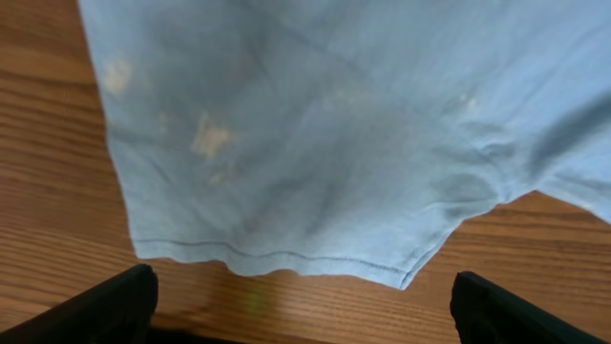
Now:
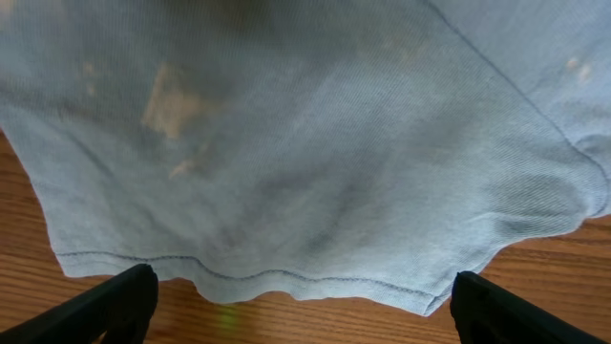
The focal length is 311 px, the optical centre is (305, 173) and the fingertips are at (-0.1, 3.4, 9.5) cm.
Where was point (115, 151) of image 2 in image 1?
[175, 168]
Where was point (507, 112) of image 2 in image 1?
[428, 131]
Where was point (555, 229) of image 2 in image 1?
[478, 212]
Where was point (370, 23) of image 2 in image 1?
[328, 82]
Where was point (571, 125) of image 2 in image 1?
[474, 138]
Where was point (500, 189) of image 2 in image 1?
[438, 185]
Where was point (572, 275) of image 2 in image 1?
[519, 255]
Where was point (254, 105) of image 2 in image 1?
[262, 134]
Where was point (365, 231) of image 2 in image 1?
[345, 220]
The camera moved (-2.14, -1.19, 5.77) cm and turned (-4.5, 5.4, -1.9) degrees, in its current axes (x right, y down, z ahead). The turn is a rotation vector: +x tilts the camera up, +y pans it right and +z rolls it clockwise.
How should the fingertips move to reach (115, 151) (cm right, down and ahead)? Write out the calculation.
Match in image 1: (175, 168)
Lens distortion: small
With the camera's turn undone = (175, 168) rotated by (4.5, -5.4, 1.9) degrees = (139, 138)
Shift in x = 139 - 115 = 24 px
Pixels from centre = 139 - 305 = -166 px
Depth = (focal length × move right - pixels from centre × move ahead) / shift = (311 × (-2.14) - (-166) × 5.77) / 24 = (-665.54 - (-957.82)) / 24 = 292.28 / 24 = 12.2 cm
Right of the camera = (x - centre x) × depth / focal length = (115 - 305) × 12.2 / 311 = -7.5 cm
Down from the camera = (y - centre y) × depth / focal length = (151 - 173) × 12.2 / 311 = -0.9 cm
Offset = (right, down, depth) - fingertips = (-7.5, -0.9, 12.2) - (-0.1, 3.4, 9.5) = (-7.4, -4.3, 2.7) cm
Between the fingers? no
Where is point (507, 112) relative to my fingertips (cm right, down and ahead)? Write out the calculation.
Match in image 1: (428, 131)
Lens distortion: small
With the camera's turn undone = (428, 131) rotated by (4.5, -5.4, 1.9) degrees = (398, 111)
Shift in x = 398 - 507 = -109 px
Pixels from centre = 398 - 305 = 93 px
Depth = (focal length × move right - pixels from centre × move ahead) / shift = (311 × (-2.14) - 93 × 5.77) / (-109) = (-665.54 - 536.61) / (-109) = -1202.15 / (-109) = 11.0 cm
Right of the camera = (x - centre x) × depth / focal length = (507 - 305) × 11.0 / 311 = 7.1 cm
Down from the camera = (y - centre y) × depth / focal length = (112 - 173) × 11.0 / 311 = -2.2 cm
Offset = (right, down, depth) - fingertips = (7.1, -2.2, 11.0) - (-0.1, 3.4, 9.5) = (7.2, -5.6, 1.5) cm
Between the fingers? no
